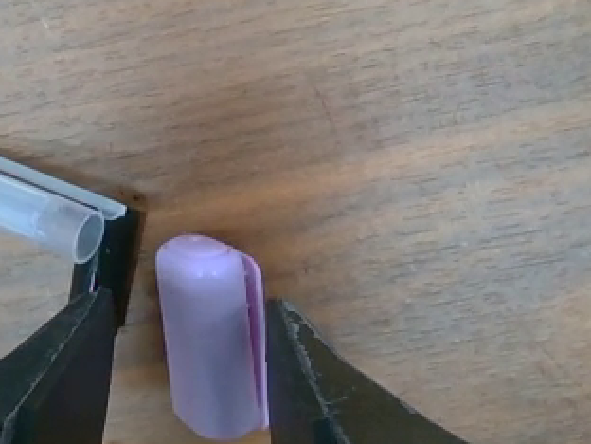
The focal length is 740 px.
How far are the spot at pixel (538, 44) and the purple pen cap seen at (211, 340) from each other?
9.5 cm
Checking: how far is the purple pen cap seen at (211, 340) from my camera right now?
15.4 cm
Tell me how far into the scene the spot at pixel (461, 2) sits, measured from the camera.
16.0 cm
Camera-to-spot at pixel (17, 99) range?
15.9 cm
